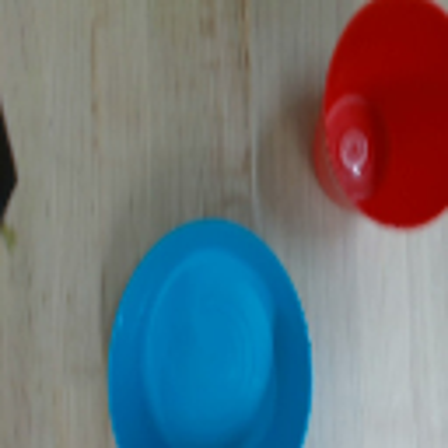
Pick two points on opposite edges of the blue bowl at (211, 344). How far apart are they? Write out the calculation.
Actual size ≈ 14.0 cm
Edges: (113, 334), (306, 334)
Apparent size = 306 - 113 = 193 px
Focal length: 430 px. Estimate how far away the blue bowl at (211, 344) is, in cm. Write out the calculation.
Depth = focal length · actual size / apparent size = 430 · 14.0 / 193 = 31.2 cm
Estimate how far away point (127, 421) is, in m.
0.314
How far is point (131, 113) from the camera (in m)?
0.335
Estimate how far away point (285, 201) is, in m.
0.330
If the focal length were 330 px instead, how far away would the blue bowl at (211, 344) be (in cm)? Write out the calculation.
Depth = focal length · actual size / apparent size = 330 · 14.0 / 193 = 23.9 cm
